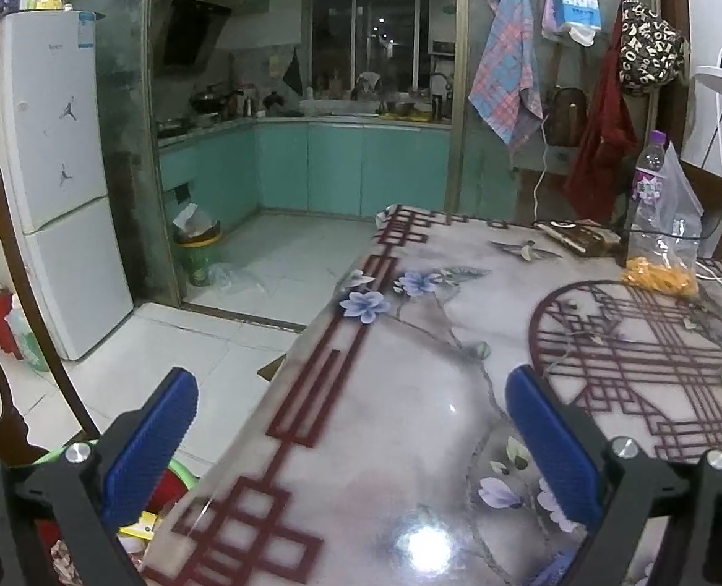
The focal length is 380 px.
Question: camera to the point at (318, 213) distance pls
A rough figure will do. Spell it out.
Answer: two thousand eight hundred sixty millimetres

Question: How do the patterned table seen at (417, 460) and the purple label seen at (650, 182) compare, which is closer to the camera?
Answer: the patterned table

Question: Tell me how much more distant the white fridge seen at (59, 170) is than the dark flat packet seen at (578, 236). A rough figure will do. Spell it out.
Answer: four hundred fifty-nine millimetres

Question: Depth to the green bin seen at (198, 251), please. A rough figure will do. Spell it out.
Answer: one thousand eight hundred twenty-seven millimetres

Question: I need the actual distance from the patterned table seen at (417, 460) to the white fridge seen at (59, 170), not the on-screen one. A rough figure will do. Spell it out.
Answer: one thousand five hundred sixty-five millimetres

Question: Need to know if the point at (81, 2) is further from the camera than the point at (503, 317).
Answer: yes

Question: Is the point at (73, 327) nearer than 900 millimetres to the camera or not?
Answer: no

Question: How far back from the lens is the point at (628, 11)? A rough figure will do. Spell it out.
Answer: six hundred seventy-one millimetres

